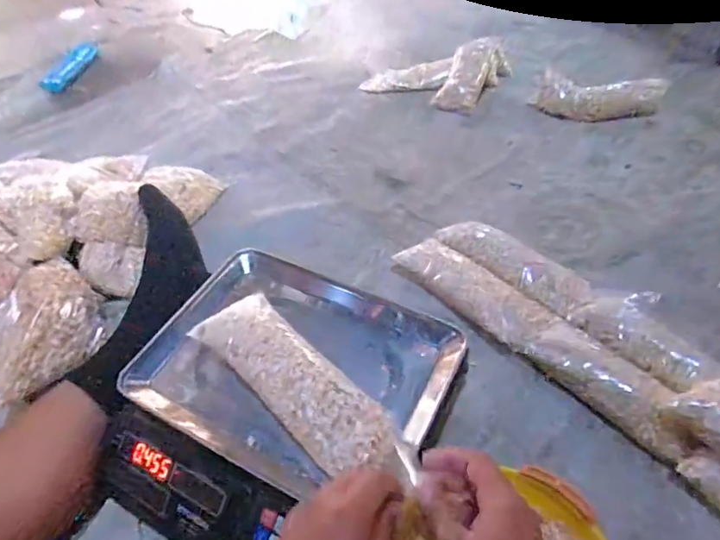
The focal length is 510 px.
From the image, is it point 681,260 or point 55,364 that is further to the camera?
point 681,260

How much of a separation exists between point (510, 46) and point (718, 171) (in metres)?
0.616

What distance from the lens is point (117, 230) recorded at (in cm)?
76.8

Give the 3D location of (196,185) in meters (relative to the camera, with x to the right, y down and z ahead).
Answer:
(-0.292, -0.152, 0.913)

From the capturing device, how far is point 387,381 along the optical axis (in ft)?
1.817

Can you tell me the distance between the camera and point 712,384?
554 mm

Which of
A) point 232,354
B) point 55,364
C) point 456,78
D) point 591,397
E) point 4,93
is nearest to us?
point 232,354

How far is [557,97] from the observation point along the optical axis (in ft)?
3.329

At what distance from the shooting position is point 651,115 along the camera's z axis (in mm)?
1042

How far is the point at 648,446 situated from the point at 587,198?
451 mm

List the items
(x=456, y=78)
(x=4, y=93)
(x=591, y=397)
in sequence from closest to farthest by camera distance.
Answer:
1. (x=591, y=397)
2. (x=456, y=78)
3. (x=4, y=93)

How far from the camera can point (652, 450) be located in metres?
0.575

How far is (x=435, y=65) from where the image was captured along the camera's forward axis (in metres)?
1.153

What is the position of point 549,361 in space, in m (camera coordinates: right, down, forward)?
(0.238, 0.114, 0.632)

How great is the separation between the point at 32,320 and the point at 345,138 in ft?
2.114

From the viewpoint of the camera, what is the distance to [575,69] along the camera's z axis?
4.136ft

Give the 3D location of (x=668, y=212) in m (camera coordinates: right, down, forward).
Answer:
(0.513, -0.095, 0.834)

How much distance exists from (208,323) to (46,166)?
1.820 feet

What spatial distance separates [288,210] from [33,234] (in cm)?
38.5

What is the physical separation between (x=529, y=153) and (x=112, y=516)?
88.1cm

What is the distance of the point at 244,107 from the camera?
1170 mm

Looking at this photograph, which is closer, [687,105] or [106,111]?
[687,105]

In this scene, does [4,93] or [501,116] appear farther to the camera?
[4,93]
